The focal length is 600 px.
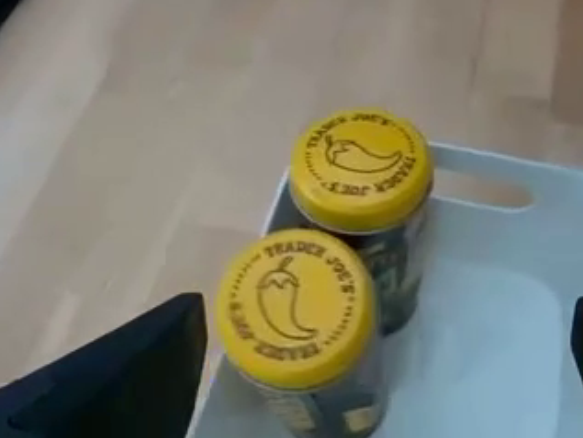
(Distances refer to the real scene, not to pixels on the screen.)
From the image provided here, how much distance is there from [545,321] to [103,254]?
0.230 meters

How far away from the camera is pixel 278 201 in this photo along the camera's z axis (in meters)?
0.236

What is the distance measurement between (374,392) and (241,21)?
0.282m

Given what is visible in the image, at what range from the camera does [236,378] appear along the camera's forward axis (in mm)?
222

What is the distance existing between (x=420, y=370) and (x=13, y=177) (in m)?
0.262

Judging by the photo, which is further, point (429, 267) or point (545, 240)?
point (429, 267)

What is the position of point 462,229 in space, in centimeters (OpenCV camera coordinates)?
(8.1, 0.5, 27.7)

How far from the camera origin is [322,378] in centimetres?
16.8

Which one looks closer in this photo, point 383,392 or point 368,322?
point 368,322

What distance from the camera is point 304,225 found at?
23.5 centimetres

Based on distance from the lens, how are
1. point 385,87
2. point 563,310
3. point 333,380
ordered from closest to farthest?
point 333,380
point 563,310
point 385,87

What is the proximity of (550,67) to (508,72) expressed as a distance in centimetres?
2.6

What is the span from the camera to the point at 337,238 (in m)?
0.200

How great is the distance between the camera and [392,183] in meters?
0.192

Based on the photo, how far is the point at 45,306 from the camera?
0.317 meters

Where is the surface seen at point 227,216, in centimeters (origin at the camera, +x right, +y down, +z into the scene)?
(-3.5, -0.1, 33.1)

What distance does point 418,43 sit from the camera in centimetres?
38.0

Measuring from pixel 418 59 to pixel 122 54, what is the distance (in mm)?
198

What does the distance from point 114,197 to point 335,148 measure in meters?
0.186

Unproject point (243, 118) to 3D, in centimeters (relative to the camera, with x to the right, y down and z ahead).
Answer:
(-2.9, -6.1, 36.6)

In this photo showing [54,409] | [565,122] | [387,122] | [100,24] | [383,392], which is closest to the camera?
[54,409]

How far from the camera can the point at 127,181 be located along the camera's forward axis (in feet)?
1.155

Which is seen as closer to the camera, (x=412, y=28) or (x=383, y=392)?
(x=383, y=392)
